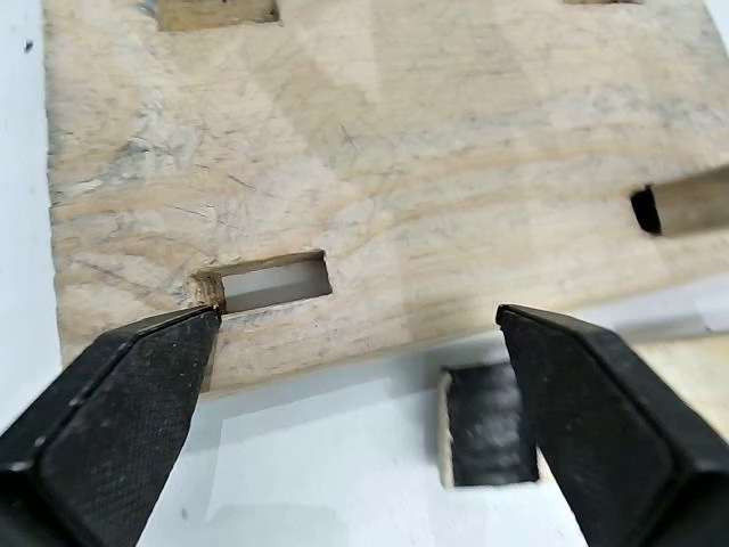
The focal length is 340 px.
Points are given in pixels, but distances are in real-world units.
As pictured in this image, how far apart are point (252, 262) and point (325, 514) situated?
0.263 feet

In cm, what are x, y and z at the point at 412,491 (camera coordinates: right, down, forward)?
(1.6, 6.2, 10.9)

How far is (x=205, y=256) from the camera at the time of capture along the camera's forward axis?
0.102m

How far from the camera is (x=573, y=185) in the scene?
4.82 inches

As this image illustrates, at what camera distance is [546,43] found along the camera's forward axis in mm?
132

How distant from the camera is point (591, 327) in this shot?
0.070 m

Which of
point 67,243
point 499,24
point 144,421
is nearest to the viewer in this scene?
point 144,421

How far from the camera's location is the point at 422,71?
4.87 inches

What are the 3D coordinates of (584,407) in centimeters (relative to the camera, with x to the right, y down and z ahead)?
(4.1, 2.1, 6.3)

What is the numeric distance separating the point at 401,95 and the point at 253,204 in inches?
2.55

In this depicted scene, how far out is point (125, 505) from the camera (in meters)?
0.061

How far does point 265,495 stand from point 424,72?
0.494ft

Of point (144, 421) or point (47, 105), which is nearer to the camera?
point (144, 421)

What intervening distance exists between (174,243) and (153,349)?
41mm

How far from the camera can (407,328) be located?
11.0 centimetres

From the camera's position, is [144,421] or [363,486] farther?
[363,486]

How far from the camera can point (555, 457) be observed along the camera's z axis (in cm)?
7.3

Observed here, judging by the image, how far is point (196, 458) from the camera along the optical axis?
4.14 inches

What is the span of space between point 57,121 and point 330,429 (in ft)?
0.418

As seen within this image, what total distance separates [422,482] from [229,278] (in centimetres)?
8.8

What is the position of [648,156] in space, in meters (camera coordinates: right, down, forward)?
(0.105, -0.051, 0.126)

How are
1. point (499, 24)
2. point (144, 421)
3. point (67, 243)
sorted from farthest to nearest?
point (499, 24) > point (67, 243) > point (144, 421)
